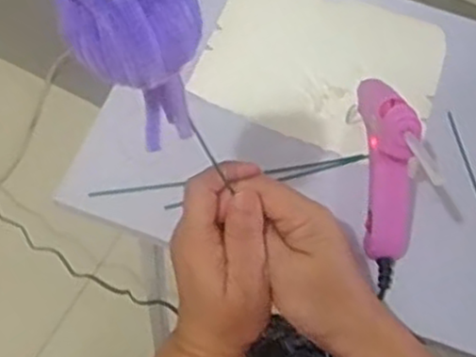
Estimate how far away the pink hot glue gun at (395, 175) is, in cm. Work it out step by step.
Opposite edges: (370, 78), (381, 300)
Physical span ~ 14.4 cm
Apparent span = sqrt((381 - 370)**2 + (300 - 78)**2) = 222 px
Focal length ~ 730 px
Depth = focal length * physical span / apparent span = 730 * 14.4 / 222 = 47.4 cm
